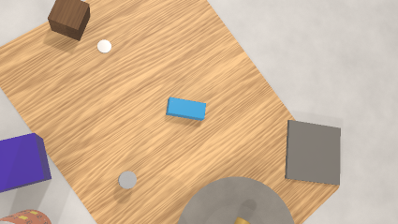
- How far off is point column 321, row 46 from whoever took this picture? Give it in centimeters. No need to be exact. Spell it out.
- Fifty-six centimetres.
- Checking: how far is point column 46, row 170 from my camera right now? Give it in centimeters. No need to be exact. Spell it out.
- Forty centimetres.
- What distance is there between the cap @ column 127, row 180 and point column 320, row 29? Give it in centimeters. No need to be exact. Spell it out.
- Thirty-seven centimetres.
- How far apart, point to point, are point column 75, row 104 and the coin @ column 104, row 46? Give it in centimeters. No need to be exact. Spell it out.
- Eight centimetres.
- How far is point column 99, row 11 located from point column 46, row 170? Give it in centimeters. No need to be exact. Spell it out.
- Twenty-one centimetres.
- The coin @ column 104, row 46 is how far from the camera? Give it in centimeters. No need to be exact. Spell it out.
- Forty-seven centimetres.
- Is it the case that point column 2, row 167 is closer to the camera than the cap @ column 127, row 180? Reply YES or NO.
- YES.
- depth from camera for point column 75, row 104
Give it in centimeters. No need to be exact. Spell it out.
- Forty-five centimetres.
